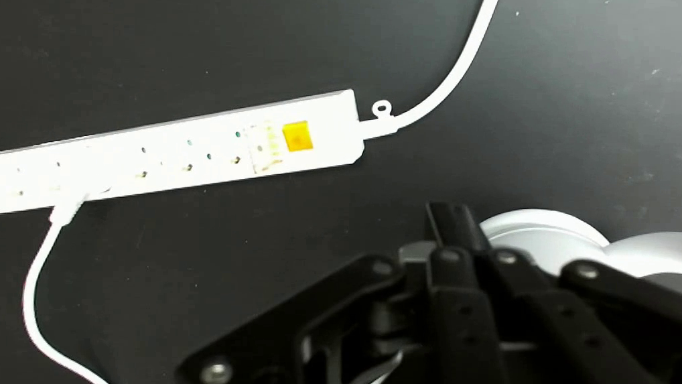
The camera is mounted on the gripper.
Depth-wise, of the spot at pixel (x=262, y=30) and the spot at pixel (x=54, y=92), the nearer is the spot at pixel (x=262, y=30).
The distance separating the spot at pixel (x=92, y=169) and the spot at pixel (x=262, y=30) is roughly 17.7 centimeters.
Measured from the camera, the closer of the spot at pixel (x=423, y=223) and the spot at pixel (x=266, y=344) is the spot at pixel (x=266, y=344).
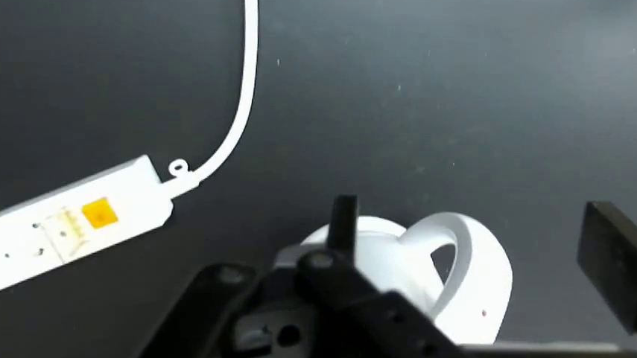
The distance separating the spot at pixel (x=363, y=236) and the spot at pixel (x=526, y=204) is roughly 15.7 centimeters.
